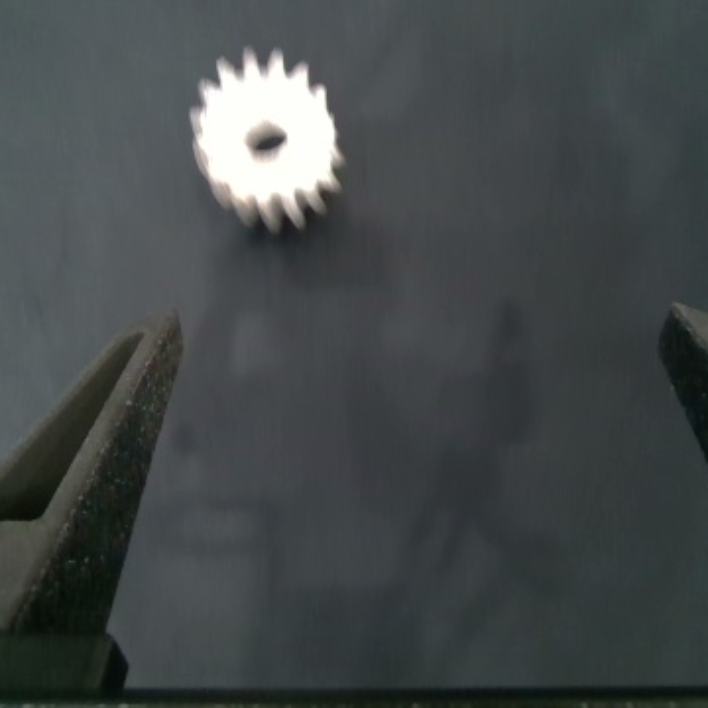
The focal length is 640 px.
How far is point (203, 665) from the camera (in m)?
0.250
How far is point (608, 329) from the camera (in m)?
0.241
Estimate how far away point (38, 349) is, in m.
0.222
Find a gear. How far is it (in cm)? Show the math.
Pixel: (268, 156)
Edge pixels: (244, 60), (284, 215)
Span in the image = √((284 − 244)² + (215 − 60)²) = 160 px
Real span ≈ 5.1 cm
Distance = focal length × real span / span in the image = 640 × 5.1 / 160 = 20.4 cm
